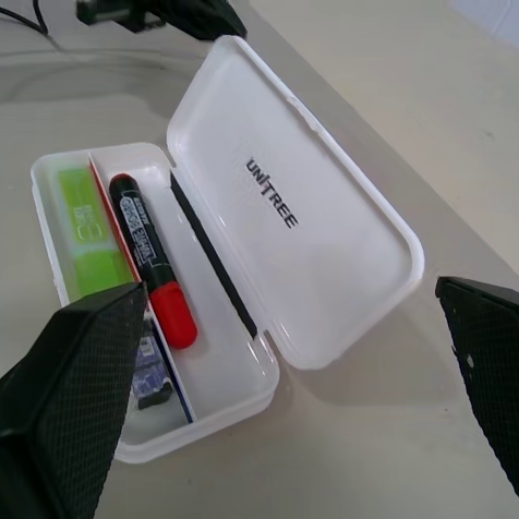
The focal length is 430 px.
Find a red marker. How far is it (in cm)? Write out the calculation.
Position in the image: (167, 297)
Edges: (137, 267), (166, 255)
Apparent span = sqrt((166 - 137)^2 + (267 - 255)^2) = 31 px
Actual span: about 1.7 cm
Distance = focal length * actual span / apparent span = 430 * 1.7 / 31 = 23.6 cm
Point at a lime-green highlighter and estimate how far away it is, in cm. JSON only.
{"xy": [101, 267], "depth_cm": 23.9}
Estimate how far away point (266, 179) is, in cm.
23.7
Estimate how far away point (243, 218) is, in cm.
25.1
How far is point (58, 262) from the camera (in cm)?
24.4
